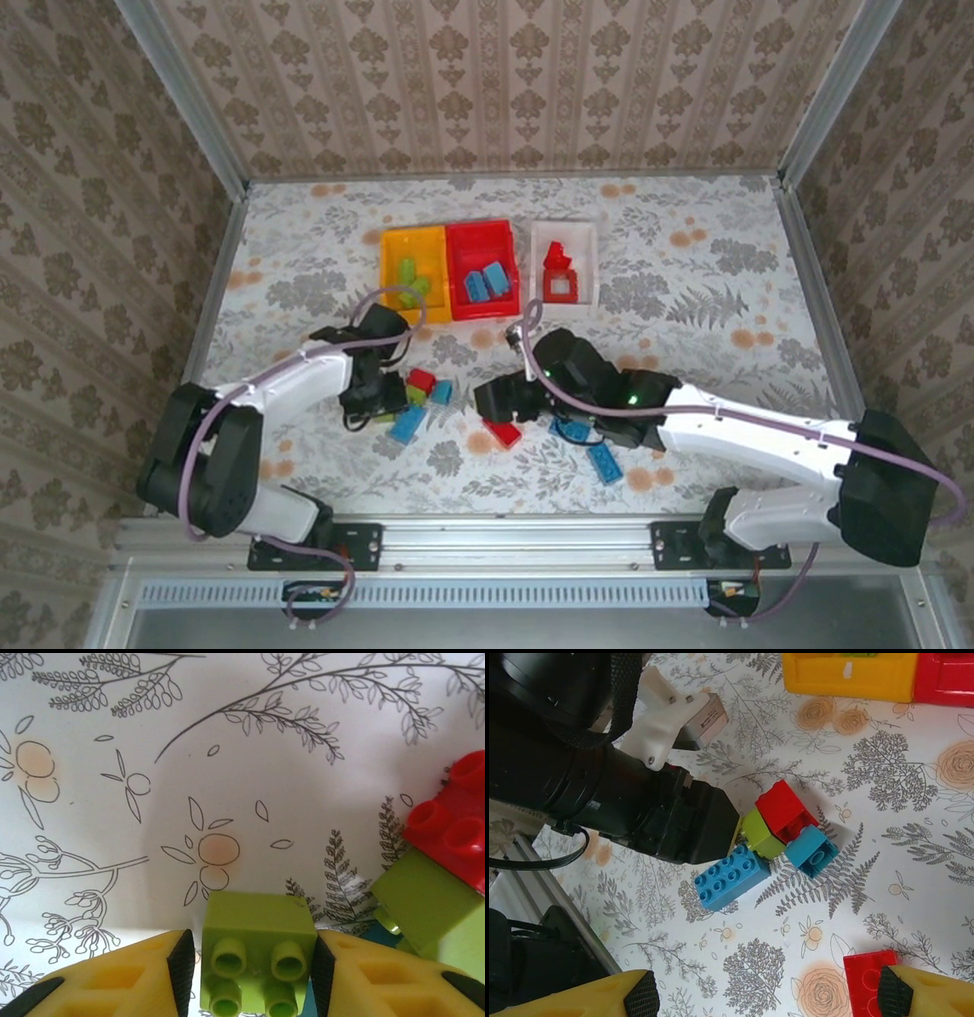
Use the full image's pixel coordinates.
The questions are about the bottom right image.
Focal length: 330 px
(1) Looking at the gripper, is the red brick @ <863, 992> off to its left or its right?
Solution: Aligning the TCP with the red brick @ <863, 992> requires a shift to the right.
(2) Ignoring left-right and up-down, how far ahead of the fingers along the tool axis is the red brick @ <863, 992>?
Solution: The fingertips would draw level with the red brick @ <863, 992> after a forward move of 7.9 cm.
